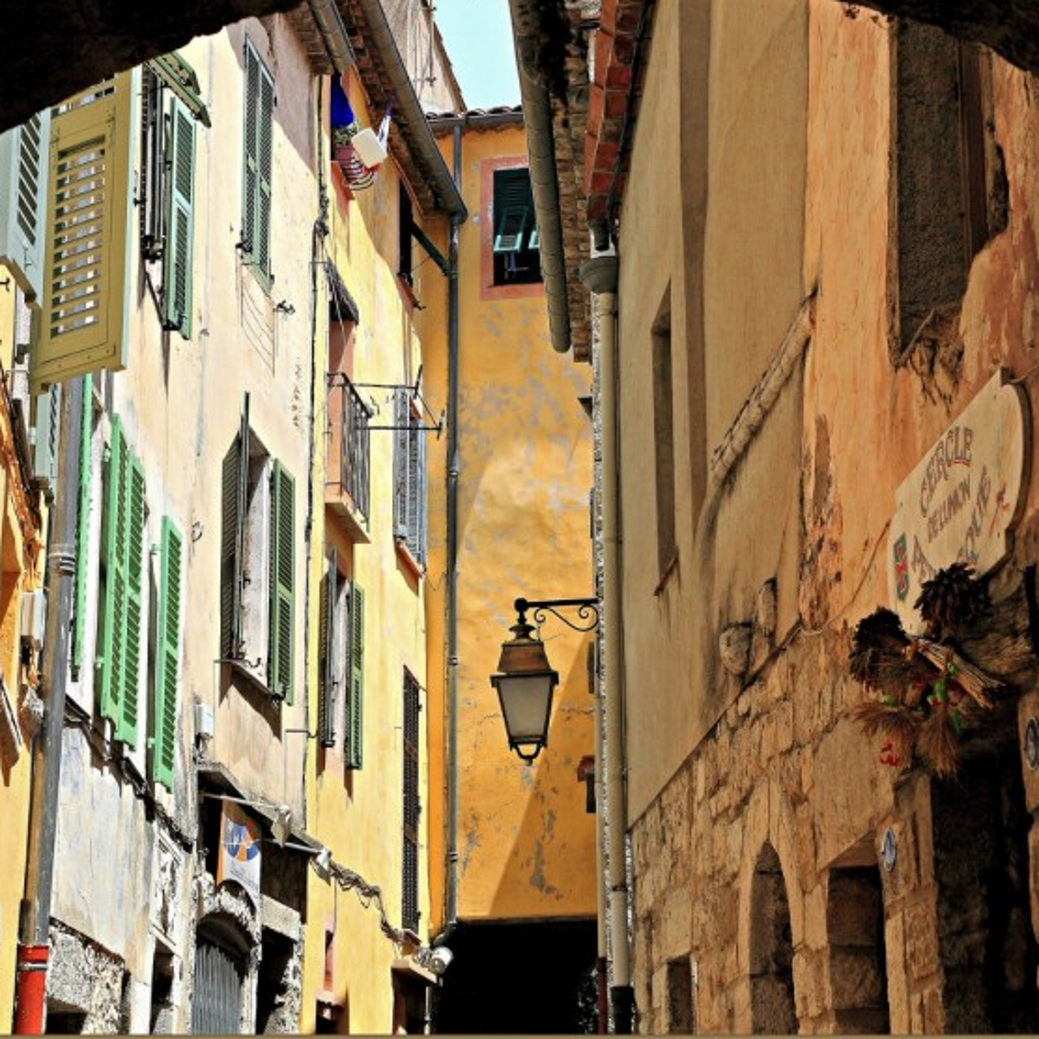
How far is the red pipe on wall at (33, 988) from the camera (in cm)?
775.0
